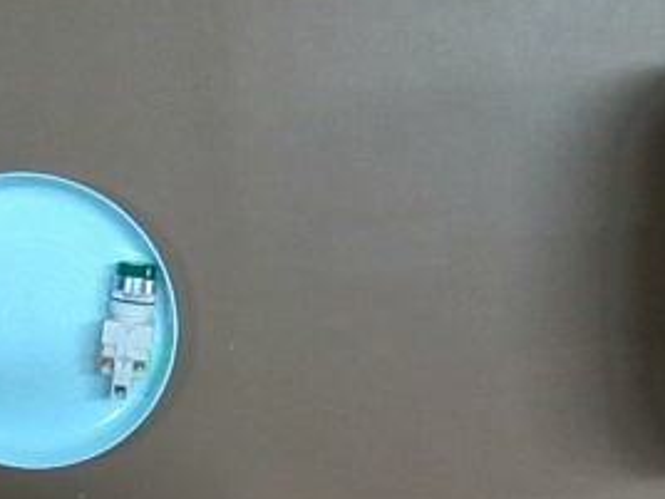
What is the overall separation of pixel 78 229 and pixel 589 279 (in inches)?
12.51

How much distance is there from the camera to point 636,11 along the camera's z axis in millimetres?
606

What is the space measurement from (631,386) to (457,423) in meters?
0.112

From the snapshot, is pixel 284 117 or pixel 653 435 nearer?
pixel 284 117

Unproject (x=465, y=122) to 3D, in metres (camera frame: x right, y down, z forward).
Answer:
(0.078, -0.074, 0.604)

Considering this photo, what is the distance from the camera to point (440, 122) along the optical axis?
602mm

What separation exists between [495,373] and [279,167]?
188mm

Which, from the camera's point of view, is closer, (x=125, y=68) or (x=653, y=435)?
(x=125, y=68)

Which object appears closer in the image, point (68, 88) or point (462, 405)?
point (68, 88)

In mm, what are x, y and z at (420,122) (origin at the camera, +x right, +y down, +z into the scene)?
(51, -74, 601)

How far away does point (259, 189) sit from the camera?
0.596 meters

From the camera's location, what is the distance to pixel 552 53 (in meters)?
0.604

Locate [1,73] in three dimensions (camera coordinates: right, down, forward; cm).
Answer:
(-19.9, -10.5, 57.5)

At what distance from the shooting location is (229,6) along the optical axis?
0.584 metres

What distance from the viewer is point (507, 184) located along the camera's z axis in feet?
2.001

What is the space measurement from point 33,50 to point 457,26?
251mm

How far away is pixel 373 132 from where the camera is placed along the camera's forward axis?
1.966 ft

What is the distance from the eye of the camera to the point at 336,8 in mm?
590

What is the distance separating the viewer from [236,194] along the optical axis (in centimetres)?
59.5

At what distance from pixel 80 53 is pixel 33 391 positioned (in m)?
0.209

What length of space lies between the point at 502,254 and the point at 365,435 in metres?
0.142
